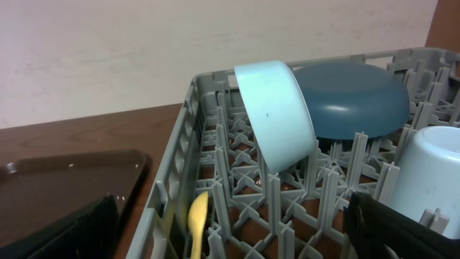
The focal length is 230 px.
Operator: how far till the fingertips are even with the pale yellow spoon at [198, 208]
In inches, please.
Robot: Approximately 4.9 inches.
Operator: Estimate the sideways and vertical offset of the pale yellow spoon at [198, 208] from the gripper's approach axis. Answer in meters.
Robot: 0.033 meters left / 0.117 meters down.
